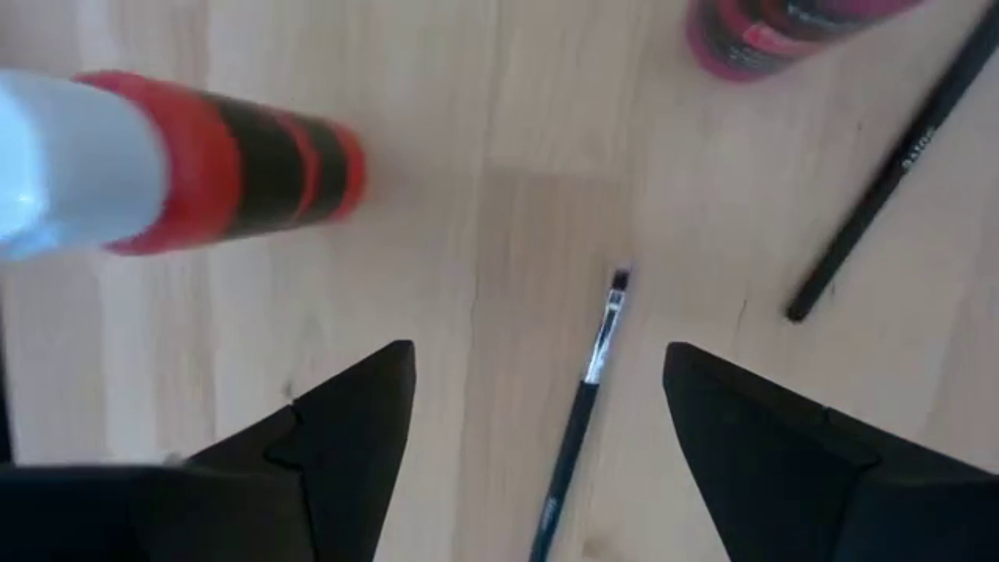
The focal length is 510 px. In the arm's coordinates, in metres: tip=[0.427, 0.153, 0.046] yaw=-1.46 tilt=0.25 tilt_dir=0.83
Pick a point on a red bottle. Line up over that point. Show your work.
Red bottle: at (186, 156)
Spot straight below the gripper: (559, 306)
Error right in the image ≈ -0.063 m
Error up in the image ≈ 0.042 m
Image right, in the arm's axes = (cos(yaw), sin(yaw)) = (cos(-1.46), sin(-1.46)) = (0.111, -0.994)
Image up, in the arm's axes = (-sin(yaw), cos(yaw)) = (0.994, 0.111)
Move = error right × image right + error up × image up = -0.063 × (0.111, -0.994) + 0.042 × (0.994, 0.111) = (0.035, 0.067) m
Goal = tip + move = (0.427, 0.153) + (0.035, 0.067) = (0.462, 0.220) m
Distance to move = √(0.035² + 0.067²) = 0.076 m
Already lined up (within 0.02 m)? 0.076 ≥ 0.02, so no
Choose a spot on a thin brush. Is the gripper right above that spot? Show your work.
Thin brush: at (581, 409)
Spot straight below the gripper: (559, 306)
Error right in the image ≈ 0.008 m
Error up in the image ≈ -0.034 m
Image right, in the arm's axes = (cos(yaw), sin(yaw)) = (cos(-1.46), sin(-1.46)) = (0.111, -0.994)
Image up, in the arm's axes = (-sin(yaw), cos(yaw)) = (0.994, 0.111)
Move = error right × image right + error up × image up = 0.008 × (0.111, -0.994) + (-0.034) × (0.994, 0.111) = (-0.033, -0.012) m
Goal = tip + move = (0.427, 0.153) + (-0.033, -0.012) = (0.394, 0.141) m
Distance to move = √((-0.033)² + (-0.012)²) = 0.035 m
Lined up (within 0.02 m)? 0.035 ≥ 0.02, so no
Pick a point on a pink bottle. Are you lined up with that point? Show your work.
Pink bottle: at (781, 28)
Spot straight below the gripper: (559, 306)
Error right in the image ≈ 0.044 m
Error up in the image ≈ 0.068 m
Image right, in the arm's axes = (cos(yaw), sin(yaw)) = (cos(-1.46), sin(-1.46)) = (0.111, -0.994)
Image up, in the arm's axes = (-sin(yaw), cos(yaw)) = (0.994, 0.111)
Move = error right × image right + error up × image up = 0.044 × (0.111, -0.994) + 0.068 × (0.994, 0.111) = (0.072, -0.036) m
Goal = tip + move = (0.427, 0.153) + (0.072, -0.036) = (0.499, 0.117) m
Distance to move = √(0.072² + (-0.036)²) = 0.080 m
Lined up (within 0.02 m)? 0.080 ≥ 0.02, so no
